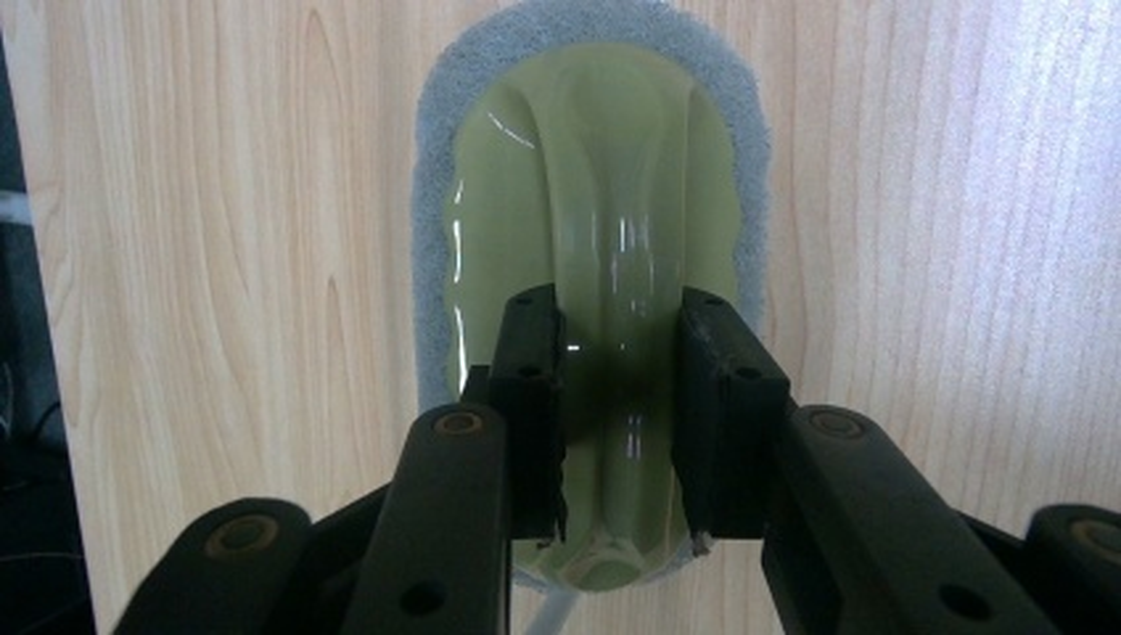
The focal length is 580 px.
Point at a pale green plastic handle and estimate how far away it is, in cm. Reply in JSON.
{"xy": [593, 205], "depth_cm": 9.6}
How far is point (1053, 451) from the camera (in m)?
0.15
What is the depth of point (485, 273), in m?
0.12
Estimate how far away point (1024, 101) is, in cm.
14.0
